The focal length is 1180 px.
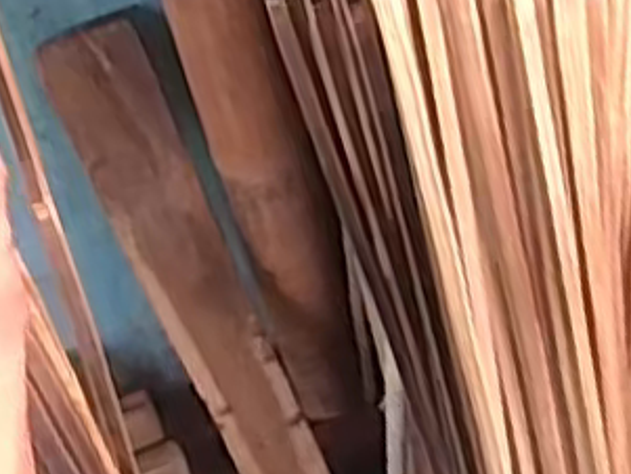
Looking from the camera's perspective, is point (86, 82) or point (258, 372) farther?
point (258, 372)

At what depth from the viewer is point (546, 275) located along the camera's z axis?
694 millimetres

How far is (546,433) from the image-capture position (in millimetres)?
796

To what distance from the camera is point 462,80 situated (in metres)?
0.61

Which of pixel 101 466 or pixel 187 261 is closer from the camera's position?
pixel 101 466

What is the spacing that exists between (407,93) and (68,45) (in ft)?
1.69

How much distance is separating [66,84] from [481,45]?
56.9 centimetres

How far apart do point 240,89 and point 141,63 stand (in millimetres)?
116

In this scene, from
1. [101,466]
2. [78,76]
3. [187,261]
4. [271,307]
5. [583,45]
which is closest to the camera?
[583,45]

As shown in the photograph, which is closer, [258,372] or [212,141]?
[212,141]

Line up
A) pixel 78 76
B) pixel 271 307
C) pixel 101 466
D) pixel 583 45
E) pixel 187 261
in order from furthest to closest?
pixel 271 307, pixel 187 261, pixel 78 76, pixel 101 466, pixel 583 45

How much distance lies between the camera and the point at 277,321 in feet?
4.61

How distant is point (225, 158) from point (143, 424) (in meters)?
0.58

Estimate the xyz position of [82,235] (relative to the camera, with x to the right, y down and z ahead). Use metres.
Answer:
(-0.261, -0.001, 1.345)

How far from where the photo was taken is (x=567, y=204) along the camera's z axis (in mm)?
652

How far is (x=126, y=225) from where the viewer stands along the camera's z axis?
46.42 inches

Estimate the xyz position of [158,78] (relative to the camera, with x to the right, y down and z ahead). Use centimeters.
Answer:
(-14.4, -14.6, 109.7)

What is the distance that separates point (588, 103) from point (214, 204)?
645mm

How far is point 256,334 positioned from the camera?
128.8 cm

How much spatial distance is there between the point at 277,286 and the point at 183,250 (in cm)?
16.8

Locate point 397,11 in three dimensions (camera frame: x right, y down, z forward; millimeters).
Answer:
(41, -113, 588)

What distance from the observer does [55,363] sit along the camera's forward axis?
27.88 inches

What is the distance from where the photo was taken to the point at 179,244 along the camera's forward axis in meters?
1.20
